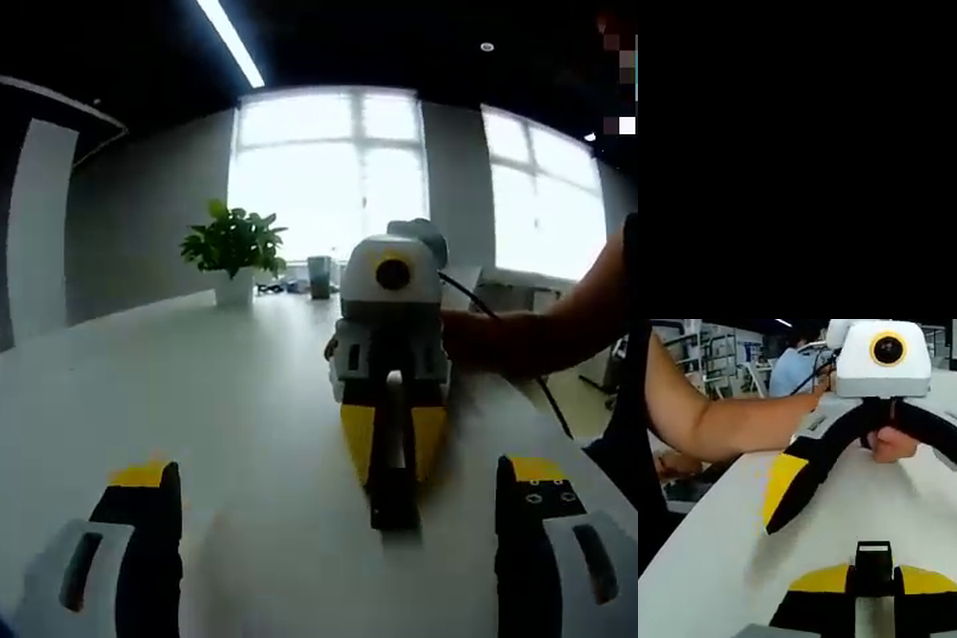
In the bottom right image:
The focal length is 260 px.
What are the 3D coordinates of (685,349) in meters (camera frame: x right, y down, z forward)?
(-2.703, -2.676, 4.848)

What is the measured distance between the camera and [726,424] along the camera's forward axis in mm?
372

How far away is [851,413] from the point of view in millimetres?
203

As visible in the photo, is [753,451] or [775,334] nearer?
[753,451]

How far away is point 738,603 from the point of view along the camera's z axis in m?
0.137

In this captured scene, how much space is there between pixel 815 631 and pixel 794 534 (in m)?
0.121

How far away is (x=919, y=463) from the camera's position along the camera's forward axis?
267mm

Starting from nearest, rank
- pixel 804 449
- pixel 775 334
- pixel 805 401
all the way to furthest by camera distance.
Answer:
pixel 804 449 → pixel 805 401 → pixel 775 334

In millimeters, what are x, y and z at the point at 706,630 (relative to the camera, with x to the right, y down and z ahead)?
(-57, 83, 120)

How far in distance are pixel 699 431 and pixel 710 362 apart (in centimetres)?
580.5

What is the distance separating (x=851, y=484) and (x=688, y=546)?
0.163m

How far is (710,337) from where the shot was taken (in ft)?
16.685

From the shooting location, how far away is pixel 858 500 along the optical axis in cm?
22.0

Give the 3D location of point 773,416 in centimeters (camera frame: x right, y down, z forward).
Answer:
(-3.7, -8.6, 35.9)

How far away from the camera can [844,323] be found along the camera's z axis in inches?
7.78

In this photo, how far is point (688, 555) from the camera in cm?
18.2

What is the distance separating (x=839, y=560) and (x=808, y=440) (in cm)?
8.4

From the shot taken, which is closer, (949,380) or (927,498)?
(927,498)

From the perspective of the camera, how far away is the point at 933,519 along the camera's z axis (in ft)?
0.569

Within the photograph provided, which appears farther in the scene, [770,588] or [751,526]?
[751,526]

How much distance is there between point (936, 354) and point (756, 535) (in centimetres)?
574.5

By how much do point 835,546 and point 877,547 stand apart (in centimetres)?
3.9

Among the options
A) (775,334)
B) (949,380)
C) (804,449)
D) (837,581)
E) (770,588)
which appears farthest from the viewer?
(775,334)
